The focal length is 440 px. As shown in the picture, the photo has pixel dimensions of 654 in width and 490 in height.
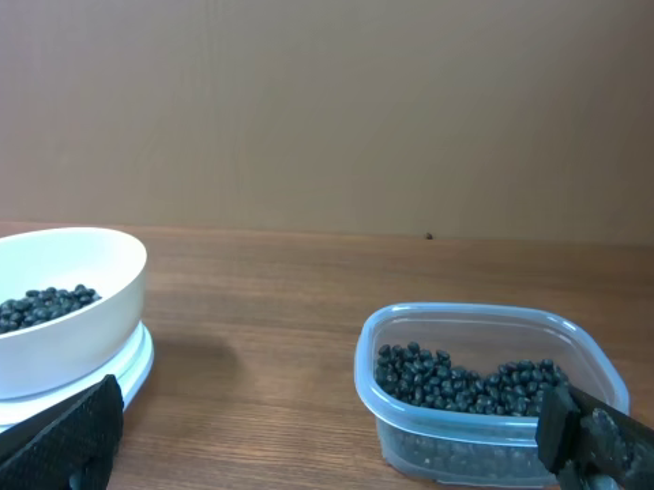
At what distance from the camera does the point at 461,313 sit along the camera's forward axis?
33.2cm

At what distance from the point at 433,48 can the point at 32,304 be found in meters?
0.49

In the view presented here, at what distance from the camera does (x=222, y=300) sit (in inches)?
18.98

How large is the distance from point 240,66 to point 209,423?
0.42m

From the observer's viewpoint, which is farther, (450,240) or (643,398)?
(450,240)

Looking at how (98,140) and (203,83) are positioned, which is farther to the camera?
(98,140)

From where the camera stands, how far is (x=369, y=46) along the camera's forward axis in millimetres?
528

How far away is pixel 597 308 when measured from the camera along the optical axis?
463mm

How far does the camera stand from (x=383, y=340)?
32.8cm

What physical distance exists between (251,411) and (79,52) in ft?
1.68

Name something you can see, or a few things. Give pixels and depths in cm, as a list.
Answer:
- tub [489,392]: 31.0 cm
- bowl [27,312]: 35.2 cm

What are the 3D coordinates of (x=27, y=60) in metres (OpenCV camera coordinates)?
(-0.390, -0.241, 0.581)

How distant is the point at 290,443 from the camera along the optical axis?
0.31 meters

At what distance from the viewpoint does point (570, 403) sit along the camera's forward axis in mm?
86

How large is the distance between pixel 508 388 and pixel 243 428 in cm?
19.4

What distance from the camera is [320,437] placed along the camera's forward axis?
31.8 centimetres

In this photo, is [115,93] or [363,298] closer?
[363,298]

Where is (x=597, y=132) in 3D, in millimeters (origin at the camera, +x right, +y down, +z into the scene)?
(339, -141, 541)
